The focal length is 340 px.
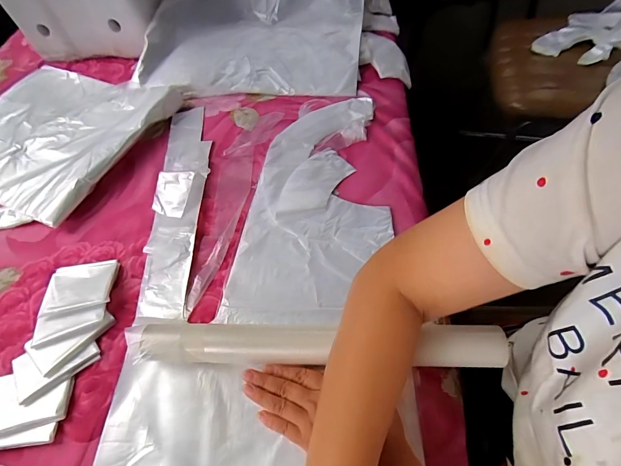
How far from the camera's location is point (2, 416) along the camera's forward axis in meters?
0.34

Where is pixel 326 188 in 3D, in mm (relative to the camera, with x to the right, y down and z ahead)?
(22, -62, 488)

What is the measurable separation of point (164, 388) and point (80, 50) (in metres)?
0.73

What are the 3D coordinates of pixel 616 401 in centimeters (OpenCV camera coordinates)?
(16.5, 9.1, 18.6)

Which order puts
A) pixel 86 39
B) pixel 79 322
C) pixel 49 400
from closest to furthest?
pixel 49 400, pixel 79 322, pixel 86 39

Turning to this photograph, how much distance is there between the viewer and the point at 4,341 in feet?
1.29

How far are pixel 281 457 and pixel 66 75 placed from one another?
802mm

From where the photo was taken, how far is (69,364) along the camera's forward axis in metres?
0.36

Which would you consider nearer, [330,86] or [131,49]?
[330,86]

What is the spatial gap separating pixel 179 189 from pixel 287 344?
10.83 inches

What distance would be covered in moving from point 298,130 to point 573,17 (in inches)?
36.25

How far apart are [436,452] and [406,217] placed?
0.26 m

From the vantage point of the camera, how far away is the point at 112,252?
1.504ft

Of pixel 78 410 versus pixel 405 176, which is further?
pixel 405 176

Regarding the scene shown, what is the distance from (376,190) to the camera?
48.9 centimetres

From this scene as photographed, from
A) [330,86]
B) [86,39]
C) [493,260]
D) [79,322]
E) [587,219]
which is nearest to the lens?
[587,219]

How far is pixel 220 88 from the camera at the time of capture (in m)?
0.63

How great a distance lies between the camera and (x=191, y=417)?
1.081 feet

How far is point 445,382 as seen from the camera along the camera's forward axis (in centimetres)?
34.2

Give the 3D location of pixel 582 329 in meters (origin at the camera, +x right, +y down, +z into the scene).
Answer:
(0.173, 0.062, 0.222)

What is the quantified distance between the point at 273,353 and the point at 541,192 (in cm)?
26.3

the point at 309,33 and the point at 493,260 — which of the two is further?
the point at 309,33

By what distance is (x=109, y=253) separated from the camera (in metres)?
0.46
